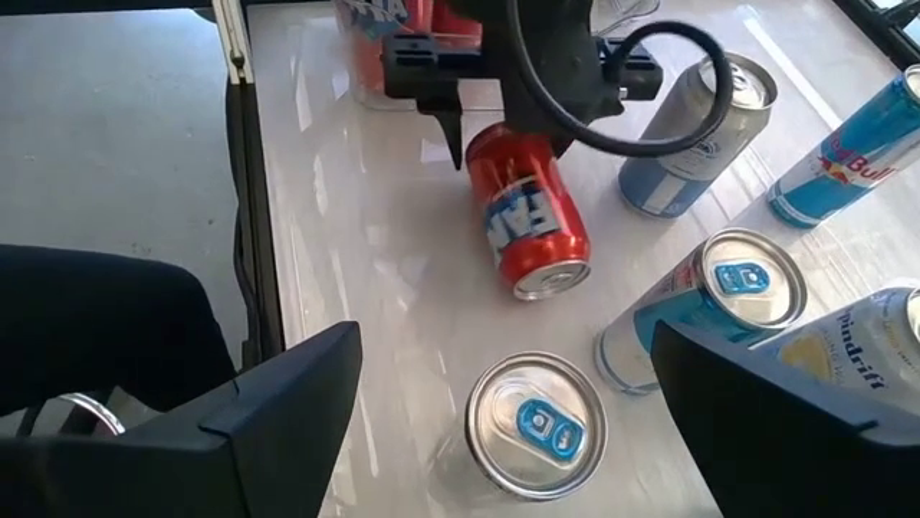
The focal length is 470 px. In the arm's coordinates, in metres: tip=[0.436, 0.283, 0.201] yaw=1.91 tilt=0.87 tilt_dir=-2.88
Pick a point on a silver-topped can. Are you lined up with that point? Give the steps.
Silver-topped can: at (536, 422)
Spot straight below the gripper: (479, 402)
Error right in the image ≈ 0.021 m
Error up in the image ≈ -0.006 m
Image right, in the arm's axes = (cos(yaw), sin(yaw)) = (cos(1.91), sin(1.91)) = (-0.333, 0.943)
Image up, in the arm's axes = (-sin(yaw), cos(yaw)) = (-0.943, -0.333)
Move = error right * image right + error up * image up = 0.021 * (-0.333, 0.943) + (-0.006) * (-0.943, -0.333) = (-0.001, 0.022) m
New position = tip + move = (0.436, 0.283) + (-0.001, 0.022) = (0.435, 0.305) m
Distance to move = sqrt((-0.001)^2 + 0.022^2) = 0.022 m
Lined up (within 0.02 m)? 0.022 >= 0.02, so no
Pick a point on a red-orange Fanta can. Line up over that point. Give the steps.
Red-orange Fanta can: at (528, 228)
Spot straight below the gripper: (479, 402)
Error right in the image ≈ 0.038 m
Error up in the image ≈ 0.119 m
Image right, in the arm's axes = (cos(yaw), sin(yaw)) = (cos(1.91), sin(1.91)) = (-0.333, 0.943)
Image up, in the arm's axes = (-sin(yaw), cos(yaw)) = (-0.943, -0.333)
Move = error right * image right + error up * image up = 0.038 * (-0.333, 0.943) + 0.119 * (-0.943, -0.333) = (-0.125, -0.004) m
New position = tip + move = (0.436, 0.283) + (-0.125, -0.004) = (0.311, 0.279) m
Distance to move = sqrt((-0.125)^2 + (-0.004)^2) = 0.125 m
Lined up already (within 0.02 m)? 0.125 >= 0.02, so no
